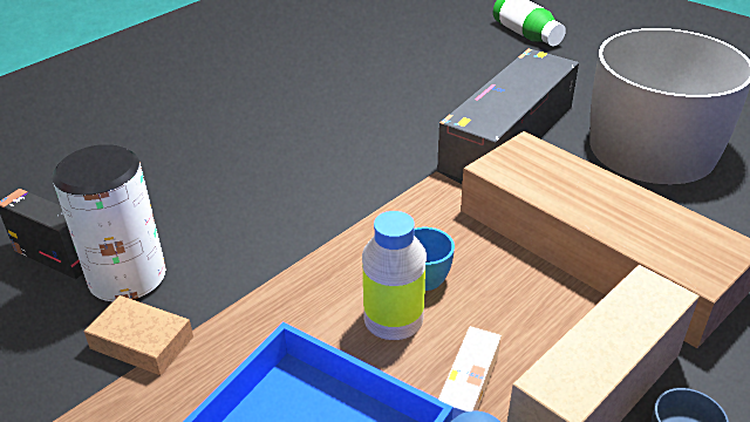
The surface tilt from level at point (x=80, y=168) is 0°.
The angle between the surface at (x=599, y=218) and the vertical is 90°.
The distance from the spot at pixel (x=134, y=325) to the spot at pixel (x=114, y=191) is 11 cm.
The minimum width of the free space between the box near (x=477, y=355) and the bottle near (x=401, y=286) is 4 cm.
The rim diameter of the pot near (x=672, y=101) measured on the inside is 14 cm.
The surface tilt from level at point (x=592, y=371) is 0°.
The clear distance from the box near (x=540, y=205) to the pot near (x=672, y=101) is 7 cm.
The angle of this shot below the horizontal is 38°.
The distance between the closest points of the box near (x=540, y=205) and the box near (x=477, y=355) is 12 cm.
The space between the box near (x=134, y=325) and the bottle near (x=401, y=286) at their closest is 14 cm.
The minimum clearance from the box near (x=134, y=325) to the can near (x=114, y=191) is 1 cm.
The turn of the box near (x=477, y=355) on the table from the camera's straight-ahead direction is 23°.
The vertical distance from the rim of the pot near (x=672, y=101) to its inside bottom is 10 cm.
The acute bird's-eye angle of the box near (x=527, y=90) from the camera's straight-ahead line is 36°.
